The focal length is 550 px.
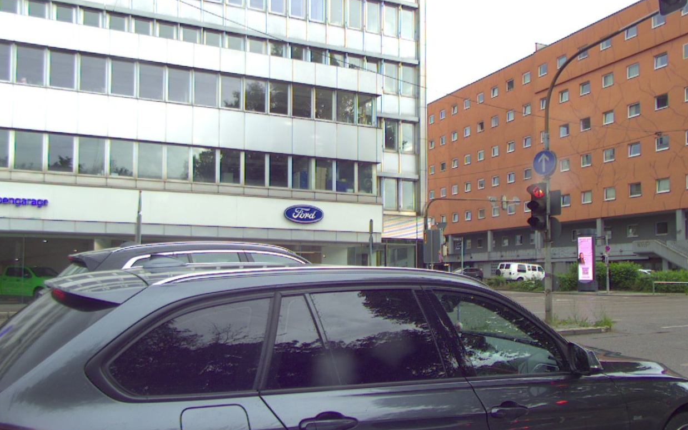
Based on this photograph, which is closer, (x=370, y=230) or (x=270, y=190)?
(x=270, y=190)

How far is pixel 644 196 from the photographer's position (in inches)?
2280

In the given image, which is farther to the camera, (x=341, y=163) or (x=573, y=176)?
(x=573, y=176)

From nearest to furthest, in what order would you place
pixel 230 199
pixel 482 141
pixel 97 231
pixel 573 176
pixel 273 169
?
pixel 97 231
pixel 230 199
pixel 273 169
pixel 573 176
pixel 482 141

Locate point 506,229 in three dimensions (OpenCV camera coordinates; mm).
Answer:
(22234, 2099, 78407)

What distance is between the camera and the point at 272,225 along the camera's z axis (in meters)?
26.5

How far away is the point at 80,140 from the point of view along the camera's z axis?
85.0 ft

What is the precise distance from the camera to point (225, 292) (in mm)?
2058

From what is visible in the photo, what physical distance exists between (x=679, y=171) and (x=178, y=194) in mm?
49526

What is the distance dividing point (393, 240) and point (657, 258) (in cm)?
3300

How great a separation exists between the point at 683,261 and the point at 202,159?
145 feet

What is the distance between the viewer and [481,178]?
258ft

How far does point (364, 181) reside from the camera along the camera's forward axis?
96.8 ft

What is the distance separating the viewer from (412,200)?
3510 centimetres

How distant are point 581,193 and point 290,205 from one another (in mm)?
48186

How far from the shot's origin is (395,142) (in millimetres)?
34872

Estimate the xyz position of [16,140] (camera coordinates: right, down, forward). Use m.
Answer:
(-14.67, -3.21, 23.41)

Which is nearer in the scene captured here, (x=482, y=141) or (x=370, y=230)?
(x=370, y=230)

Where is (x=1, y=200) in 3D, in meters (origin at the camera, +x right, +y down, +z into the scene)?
(-13.88, -0.61, 21.04)

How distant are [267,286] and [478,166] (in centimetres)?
7981

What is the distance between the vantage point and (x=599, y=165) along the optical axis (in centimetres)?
6270

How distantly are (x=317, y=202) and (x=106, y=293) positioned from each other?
25783mm

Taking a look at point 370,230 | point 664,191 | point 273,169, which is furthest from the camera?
point 664,191
